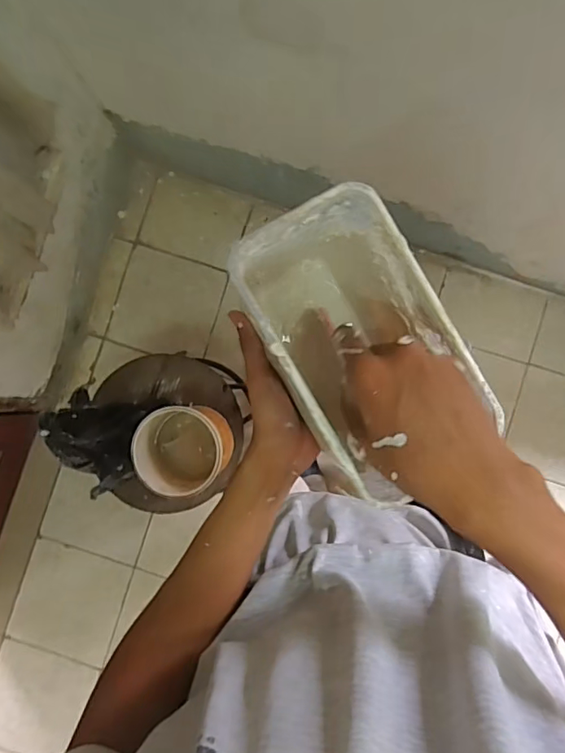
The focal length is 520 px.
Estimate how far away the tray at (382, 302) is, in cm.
38.9
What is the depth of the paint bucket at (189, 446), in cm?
100.4
